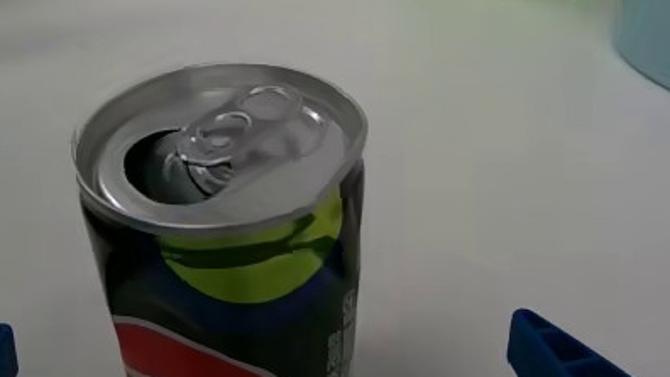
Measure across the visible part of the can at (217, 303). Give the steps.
True size ≈ 4.5 cm
Opposite edges: (106, 299), (355, 308)
Size in the image = √((355 - 106)² + (308 - 299)²) = 249 px
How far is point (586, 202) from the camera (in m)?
0.25
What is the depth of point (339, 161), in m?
0.11
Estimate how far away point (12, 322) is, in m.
0.22
